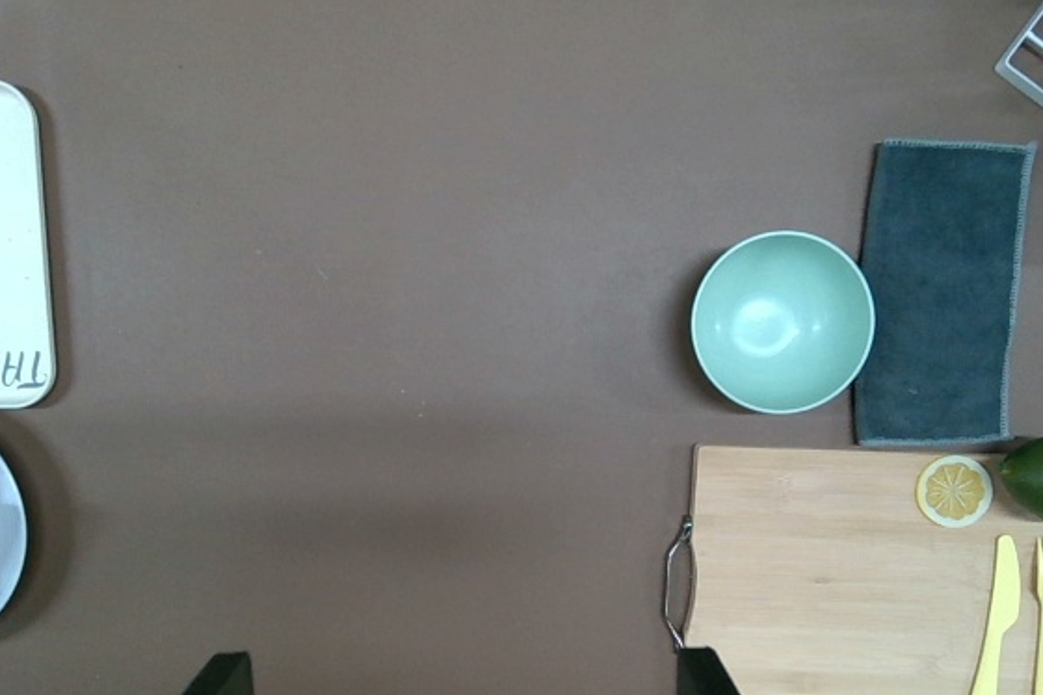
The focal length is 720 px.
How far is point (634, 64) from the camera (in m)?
0.566
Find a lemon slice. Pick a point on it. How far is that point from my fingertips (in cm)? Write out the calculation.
Where the fingertips would meet: at (468, 660), depth: about 16.4 cm
Lemon slice: at (954, 489), depth: about 56.8 cm
Forward = object depth - fingertip depth = 56.8 - 16.4 = 40.4 cm
Right of the fingertips: about 36.0 cm
Down from the fingertips: about 1.3 cm
Total distance = sqrt(forward^2 + right^2 + down^2) = sqrt(40.4^2 + 36.0^2 + 1.3^2) = 54.1 cm
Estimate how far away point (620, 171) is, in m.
0.573
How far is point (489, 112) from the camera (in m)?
0.573
